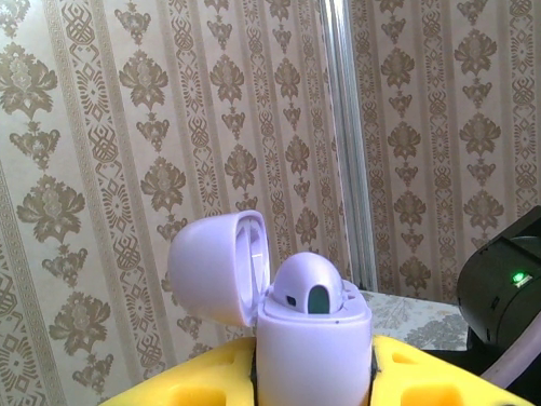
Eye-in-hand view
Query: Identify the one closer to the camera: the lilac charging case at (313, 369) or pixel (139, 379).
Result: the lilac charging case at (313, 369)
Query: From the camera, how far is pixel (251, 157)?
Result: 69.0 centimeters
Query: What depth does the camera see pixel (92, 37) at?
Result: 50.6 centimeters
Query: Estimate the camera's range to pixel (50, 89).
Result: 47.5 centimeters
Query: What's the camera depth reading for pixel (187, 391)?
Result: 7.1 centimeters
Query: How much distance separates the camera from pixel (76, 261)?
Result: 49.6 centimeters
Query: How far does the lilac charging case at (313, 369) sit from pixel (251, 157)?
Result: 63.4 centimeters
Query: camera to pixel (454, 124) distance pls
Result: 72.3 centimeters
